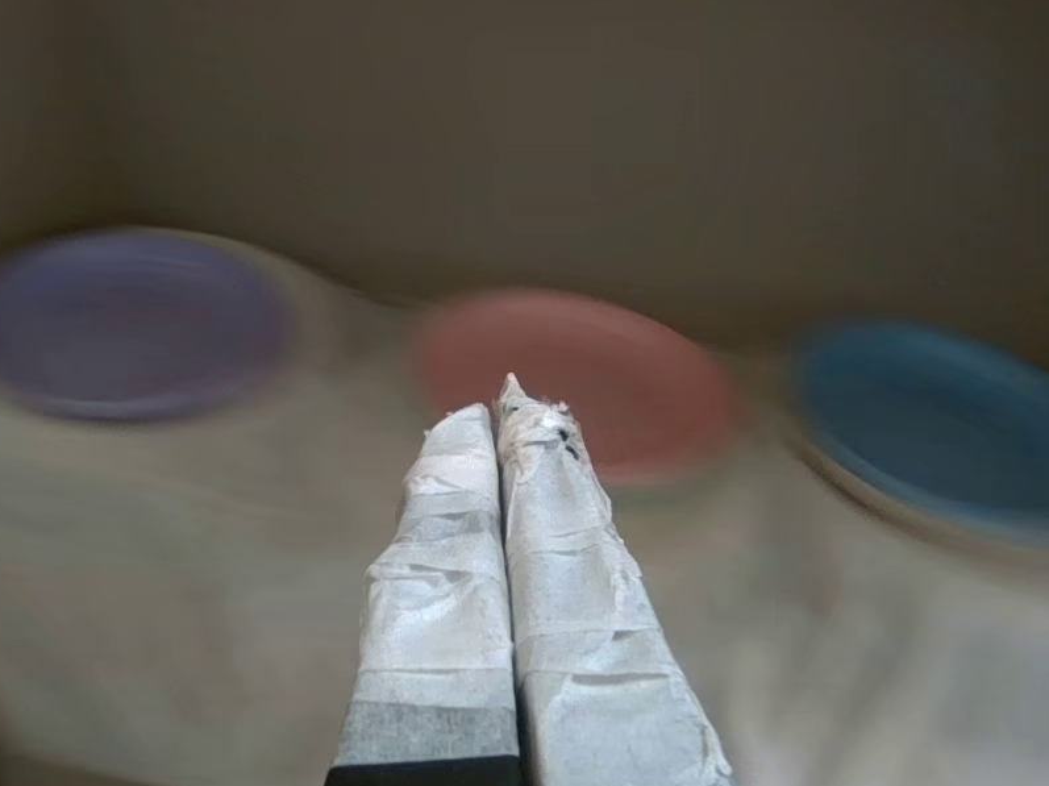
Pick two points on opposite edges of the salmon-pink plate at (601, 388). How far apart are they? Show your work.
Actual span ≈ 19.7 cm
Edges: (427, 315), (726, 442)
Span in pixels = √((726 − 427)² + (442 − 315)²) = 325 px
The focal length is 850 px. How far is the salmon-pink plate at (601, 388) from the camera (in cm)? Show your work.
Distance = focal length × actual span ÷ span in pixels = 850 × 19.7 ÷ 325 = 51.5 cm
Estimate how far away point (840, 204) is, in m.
0.61
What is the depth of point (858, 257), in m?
0.63
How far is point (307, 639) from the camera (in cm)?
47.2
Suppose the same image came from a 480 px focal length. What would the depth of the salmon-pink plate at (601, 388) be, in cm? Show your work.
Distance = focal length × actual span ÷ span in pixels = 480 × 19.7 ÷ 325 = 29.1 cm
